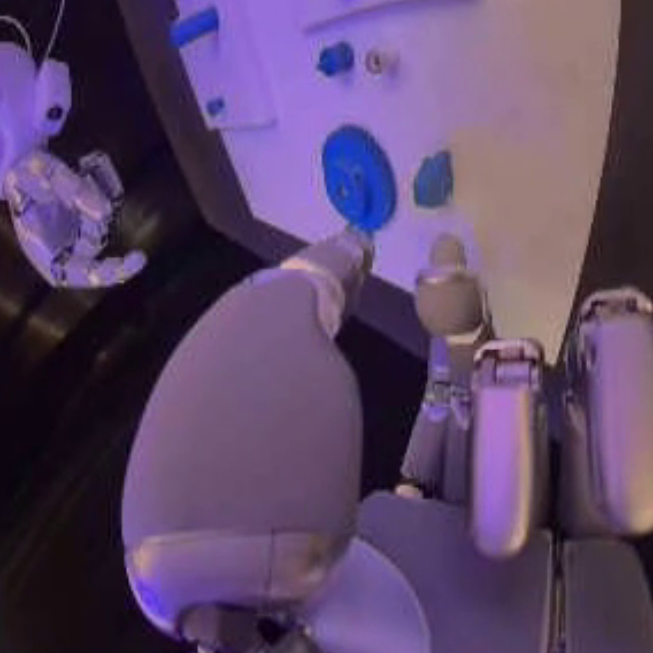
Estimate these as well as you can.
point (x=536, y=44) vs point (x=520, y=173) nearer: point (x=536, y=44)
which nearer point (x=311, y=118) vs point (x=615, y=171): point (x=615, y=171)
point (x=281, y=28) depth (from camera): 16.8 cm
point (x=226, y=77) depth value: 24.8 cm
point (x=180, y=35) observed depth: 18.5 cm
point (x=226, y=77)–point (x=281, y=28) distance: 10.5 cm
